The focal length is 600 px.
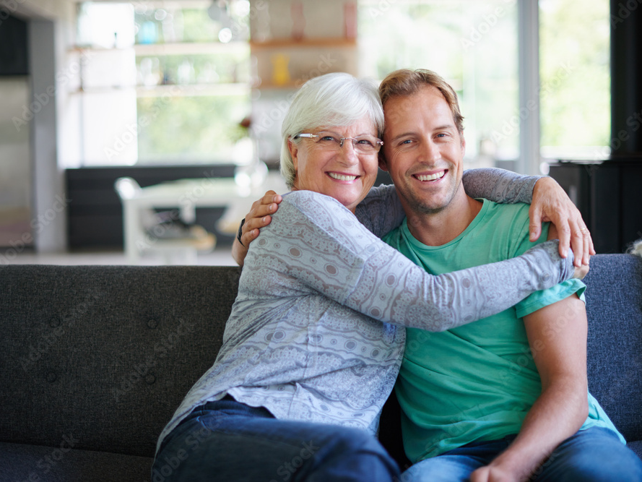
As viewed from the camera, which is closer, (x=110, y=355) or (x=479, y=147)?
(x=110, y=355)

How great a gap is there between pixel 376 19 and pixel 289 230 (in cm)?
690

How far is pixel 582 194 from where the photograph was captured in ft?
10.0

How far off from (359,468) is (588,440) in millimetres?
488

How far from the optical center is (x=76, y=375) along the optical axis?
1.58 meters

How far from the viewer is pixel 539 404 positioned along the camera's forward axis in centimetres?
118

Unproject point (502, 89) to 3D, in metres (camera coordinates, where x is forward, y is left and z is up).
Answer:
(7.06, -2.15, 1.80)

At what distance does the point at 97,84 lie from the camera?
770 centimetres

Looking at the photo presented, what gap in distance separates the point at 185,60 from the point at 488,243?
23.0ft

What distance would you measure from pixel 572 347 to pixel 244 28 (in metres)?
6.87

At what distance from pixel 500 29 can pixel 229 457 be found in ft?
23.2

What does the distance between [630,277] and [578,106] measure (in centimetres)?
495

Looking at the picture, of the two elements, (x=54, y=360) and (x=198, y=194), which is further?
(x=198, y=194)

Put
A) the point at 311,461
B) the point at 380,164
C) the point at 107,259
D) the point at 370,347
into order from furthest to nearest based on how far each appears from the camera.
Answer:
the point at 107,259, the point at 380,164, the point at 370,347, the point at 311,461

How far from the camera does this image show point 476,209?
1.46 meters

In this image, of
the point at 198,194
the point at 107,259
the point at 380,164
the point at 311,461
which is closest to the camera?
the point at 311,461

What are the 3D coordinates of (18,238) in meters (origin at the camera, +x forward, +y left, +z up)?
(7.32, 3.65, 0.03)

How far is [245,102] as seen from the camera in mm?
7738

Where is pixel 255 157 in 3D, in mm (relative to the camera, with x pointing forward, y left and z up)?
(7006, 765, 976)

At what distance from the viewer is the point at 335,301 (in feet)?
4.06

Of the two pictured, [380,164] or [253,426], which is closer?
[253,426]

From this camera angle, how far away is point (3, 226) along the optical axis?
7.23 metres

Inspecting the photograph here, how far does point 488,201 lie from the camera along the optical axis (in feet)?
4.71
